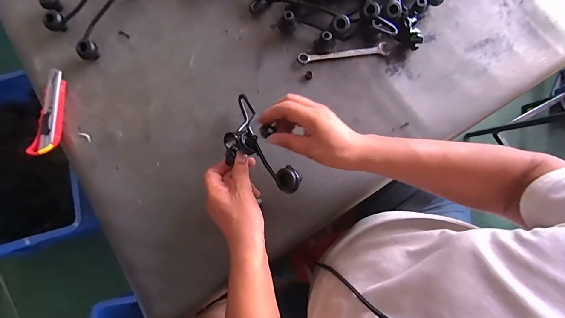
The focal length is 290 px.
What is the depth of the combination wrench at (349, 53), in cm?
53.0
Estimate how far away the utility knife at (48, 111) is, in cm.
51.6
